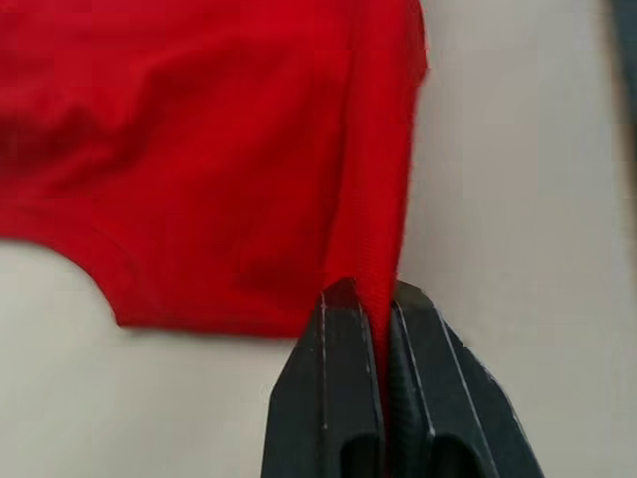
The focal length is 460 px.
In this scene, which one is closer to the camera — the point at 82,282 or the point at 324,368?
the point at 324,368

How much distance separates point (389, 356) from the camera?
0.230 ft

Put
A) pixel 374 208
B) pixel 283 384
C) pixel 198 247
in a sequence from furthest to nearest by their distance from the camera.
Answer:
pixel 198 247
pixel 374 208
pixel 283 384

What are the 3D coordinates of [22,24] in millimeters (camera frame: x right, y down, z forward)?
(-164, -119, 252)

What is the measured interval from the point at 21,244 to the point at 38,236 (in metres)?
0.03

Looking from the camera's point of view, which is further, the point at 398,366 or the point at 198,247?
the point at 198,247

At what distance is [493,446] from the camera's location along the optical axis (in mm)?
56

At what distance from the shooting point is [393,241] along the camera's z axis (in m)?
0.08

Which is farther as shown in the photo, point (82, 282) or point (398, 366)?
point (82, 282)

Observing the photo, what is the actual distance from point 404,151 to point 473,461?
60 mm

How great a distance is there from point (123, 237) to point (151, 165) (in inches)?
1.51

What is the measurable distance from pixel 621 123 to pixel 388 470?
0.20 m

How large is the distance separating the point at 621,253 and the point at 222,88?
189 millimetres

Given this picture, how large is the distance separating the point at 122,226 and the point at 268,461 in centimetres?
18.2

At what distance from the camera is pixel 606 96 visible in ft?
0.68

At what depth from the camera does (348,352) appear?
66mm

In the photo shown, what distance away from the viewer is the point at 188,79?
226 mm

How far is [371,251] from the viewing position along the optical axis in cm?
8.4

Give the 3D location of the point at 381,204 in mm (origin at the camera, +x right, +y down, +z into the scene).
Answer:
(12, -7, 88)

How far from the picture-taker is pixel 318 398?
0.200 ft

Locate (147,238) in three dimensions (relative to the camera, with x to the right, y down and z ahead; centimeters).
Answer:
(-7.8, 0.0, 20.6)

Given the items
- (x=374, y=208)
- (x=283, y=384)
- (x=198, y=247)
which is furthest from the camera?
(x=198, y=247)

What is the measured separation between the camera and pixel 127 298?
7.77 inches
